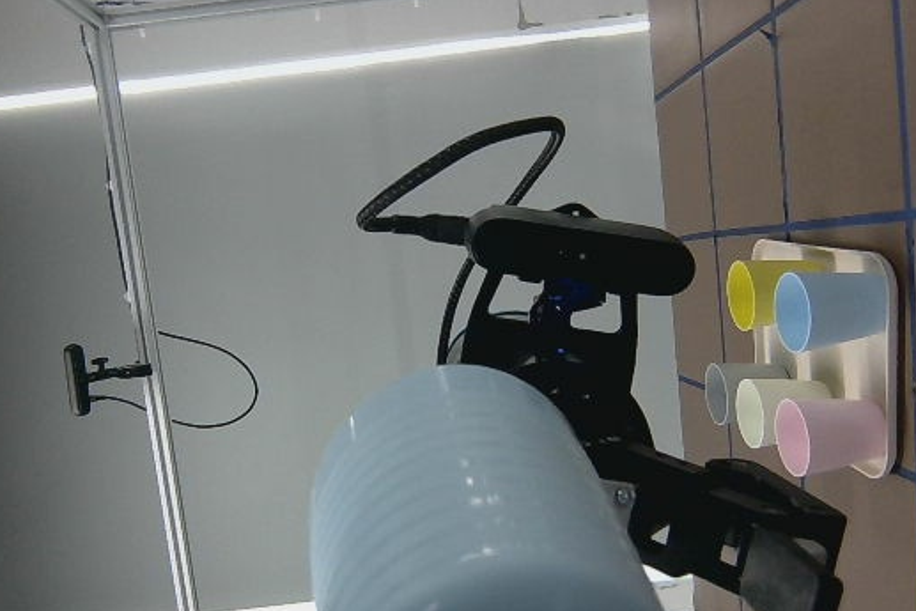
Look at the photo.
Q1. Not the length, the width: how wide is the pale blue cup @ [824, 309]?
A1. 6.5 cm

